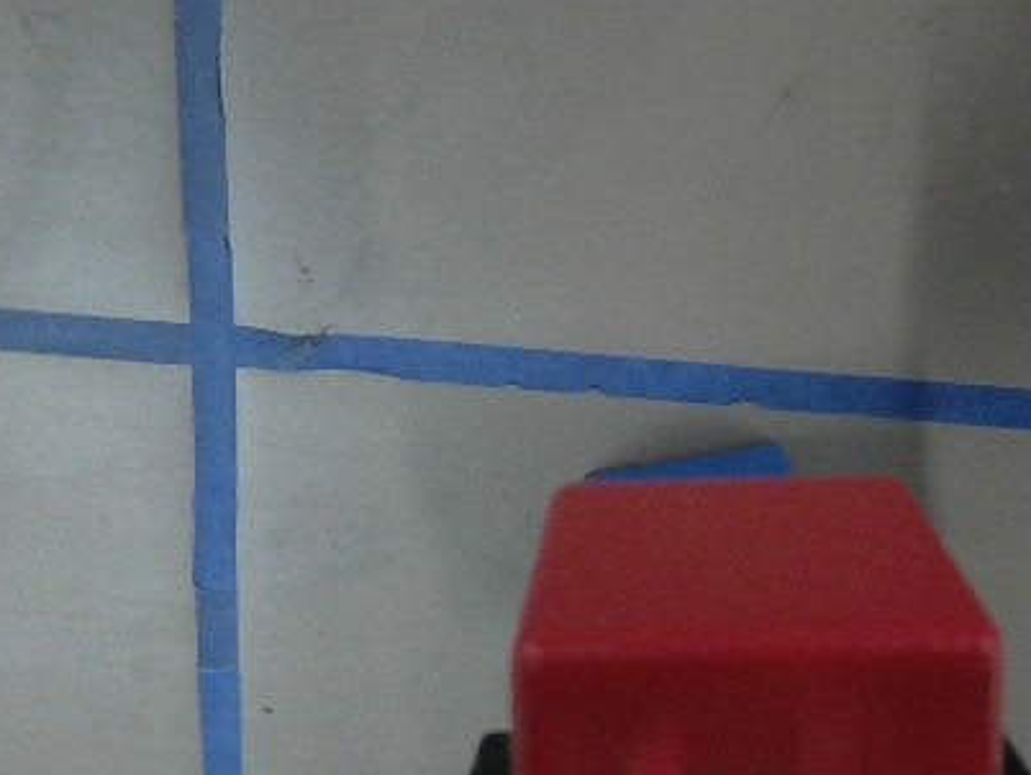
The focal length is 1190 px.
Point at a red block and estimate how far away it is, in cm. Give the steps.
Pixel: (757, 660)
Opposite edges: (514, 728), (998, 728)
Size in the image = 998 - 514 = 484 px
Real size: about 5.0 cm
Distance = focal length * real size / size in the image = 1190 * 5.0 / 484 = 12.3 cm
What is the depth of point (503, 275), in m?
0.27
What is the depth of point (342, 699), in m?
0.30
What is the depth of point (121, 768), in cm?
30.6
